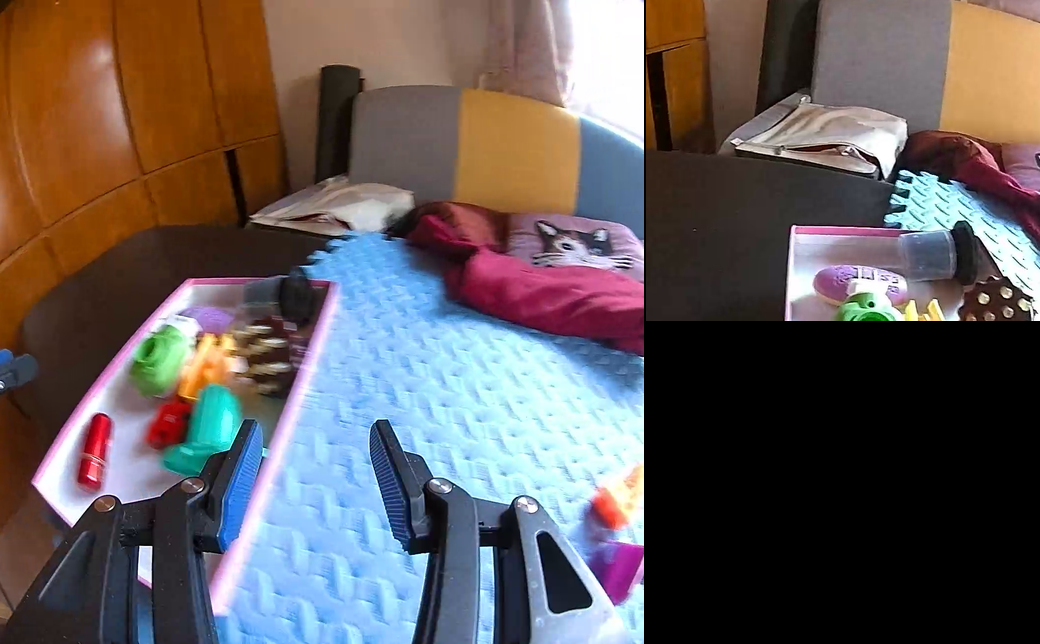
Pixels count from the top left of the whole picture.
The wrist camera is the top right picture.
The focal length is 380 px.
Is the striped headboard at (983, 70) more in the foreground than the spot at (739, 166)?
No
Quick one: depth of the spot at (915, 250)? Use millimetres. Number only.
307
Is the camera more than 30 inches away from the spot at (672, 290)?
No
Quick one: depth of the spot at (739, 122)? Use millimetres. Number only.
1506
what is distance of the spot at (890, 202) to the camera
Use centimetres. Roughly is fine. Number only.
46
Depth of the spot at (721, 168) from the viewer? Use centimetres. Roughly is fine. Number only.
56
